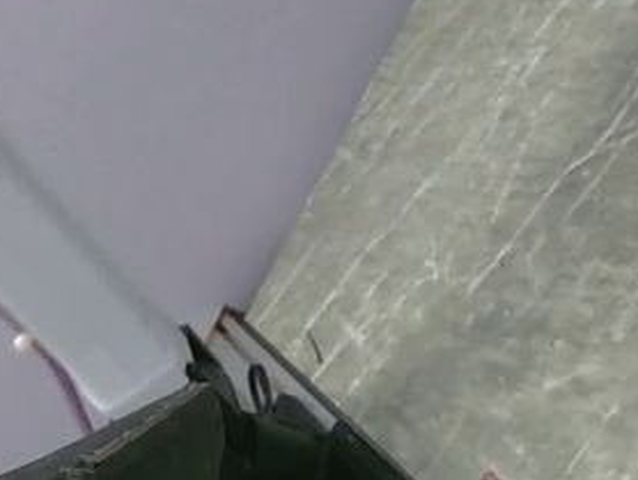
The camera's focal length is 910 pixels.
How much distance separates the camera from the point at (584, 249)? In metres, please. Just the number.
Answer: 0.508
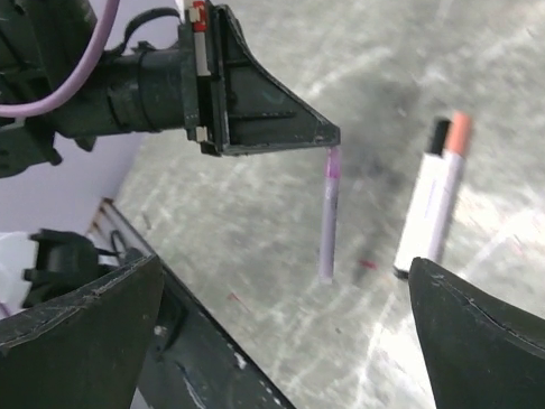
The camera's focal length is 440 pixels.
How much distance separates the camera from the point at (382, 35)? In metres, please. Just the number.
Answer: 0.410
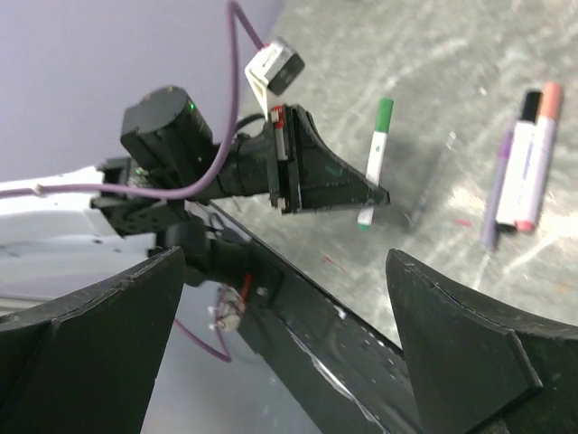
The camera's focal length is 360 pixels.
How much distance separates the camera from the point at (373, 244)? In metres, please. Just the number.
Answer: 0.387
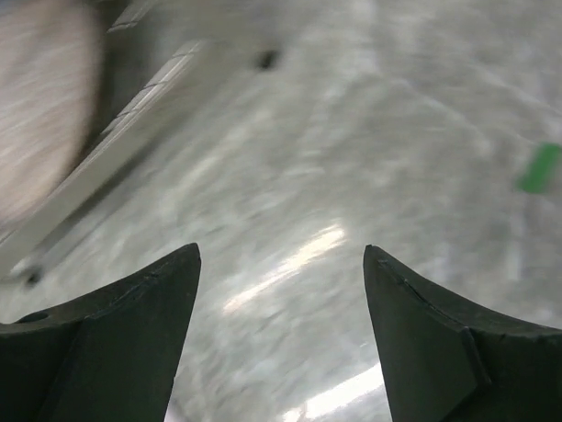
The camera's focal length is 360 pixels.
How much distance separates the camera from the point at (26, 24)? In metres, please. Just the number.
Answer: 0.387
